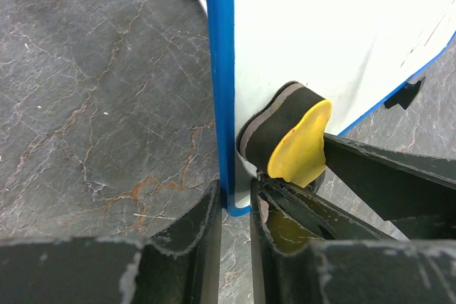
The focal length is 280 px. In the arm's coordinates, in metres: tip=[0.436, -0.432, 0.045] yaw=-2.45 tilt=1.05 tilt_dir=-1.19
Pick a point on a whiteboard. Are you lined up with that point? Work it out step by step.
Whiteboard: pixel (346, 46)
Where the gripper would land if lowered straight down: (235, 186)
Gap right in the image ≈ 0.031 m
Gap up in the image ≈ 0.065 m
Image right, in the arm's axes = (cos(yaw), sin(yaw)) = (cos(-2.45), sin(-2.45)) = (-0.770, -0.638)
Image up, in the arm's axes = (-sin(yaw), cos(yaw)) = (0.638, -0.770)
Move = gap right × image right + gap up × image up = 0.031 × (-0.770, -0.638) + 0.065 × (0.638, -0.770) = (0.018, -0.070) m
Goal = tip + move = (0.436, -0.432) + (0.018, -0.070) = (0.454, -0.502) m
Length of the move = √(0.018² + (-0.070)²) = 0.072 m
Lined up (within 0.02 m)? 0.072 ≥ 0.02, so no
